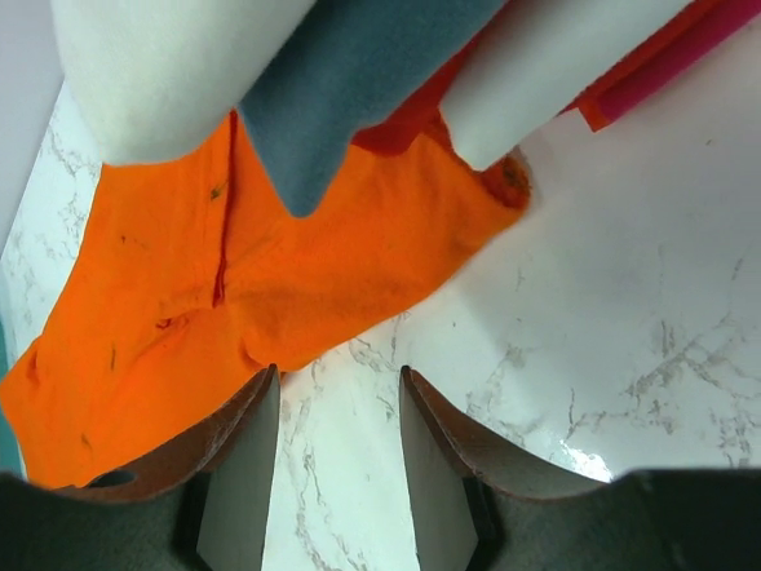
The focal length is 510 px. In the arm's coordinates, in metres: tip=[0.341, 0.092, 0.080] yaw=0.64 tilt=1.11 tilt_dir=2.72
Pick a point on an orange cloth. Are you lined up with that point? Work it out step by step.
Orange cloth: at (197, 287)
Spot straight below the gripper: (460, 368)
Gap right in the picture ≈ -0.160 m
Gap up in the picture ≈ 0.040 m
Picture right, in the arm's axes = (cos(yaw), sin(yaw)) = (cos(0.64), sin(0.64)) = (0.802, 0.597)
Picture up, in the arm's axes = (-sin(yaw), cos(yaw)) = (-0.597, 0.802)
Move = gap right × picture right + gap up × picture up = -0.160 × (0.802, 0.597) + 0.040 × (-0.597, 0.802) = (-0.152, -0.063) m
New position = tip + move = (0.341, 0.092) + (-0.152, -0.063) = (0.189, 0.029) m
Distance to move = √((-0.152)² + (-0.063)²) = 0.165 m
Lined up (within 0.02 m)? 0.165 ≥ 0.02, so no
